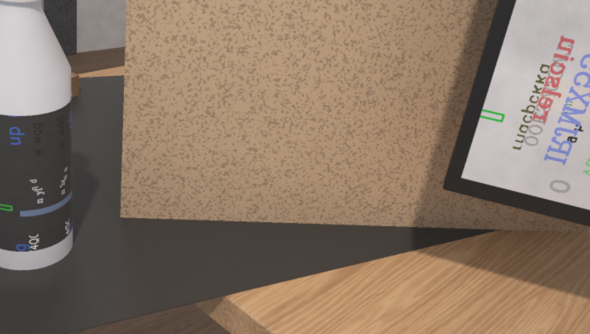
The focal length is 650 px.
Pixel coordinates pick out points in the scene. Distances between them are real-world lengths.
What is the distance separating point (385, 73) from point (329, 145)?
0.068m

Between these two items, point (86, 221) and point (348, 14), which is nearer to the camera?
point (348, 14)

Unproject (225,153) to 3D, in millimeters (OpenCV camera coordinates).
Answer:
(-52, -10, 478)

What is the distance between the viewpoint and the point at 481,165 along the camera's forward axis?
410mm

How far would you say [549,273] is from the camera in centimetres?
51.3

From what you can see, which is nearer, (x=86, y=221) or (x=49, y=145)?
(x=49, y=145)

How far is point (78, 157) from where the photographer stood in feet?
1.835

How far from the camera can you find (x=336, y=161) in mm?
498

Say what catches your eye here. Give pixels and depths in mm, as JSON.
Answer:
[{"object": "bottle", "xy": [21, 127], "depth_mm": 373}]

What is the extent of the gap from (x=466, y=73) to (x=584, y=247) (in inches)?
7.74

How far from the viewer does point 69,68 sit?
389 millimetres

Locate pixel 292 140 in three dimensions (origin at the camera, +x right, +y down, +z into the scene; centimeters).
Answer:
(-0.2, -2.0, 48.3)

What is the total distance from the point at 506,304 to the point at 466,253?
0.196 ft

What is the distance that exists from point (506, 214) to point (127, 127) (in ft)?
1.047

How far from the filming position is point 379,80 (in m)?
0.471

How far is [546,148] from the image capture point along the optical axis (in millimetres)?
395

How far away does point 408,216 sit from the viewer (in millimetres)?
536
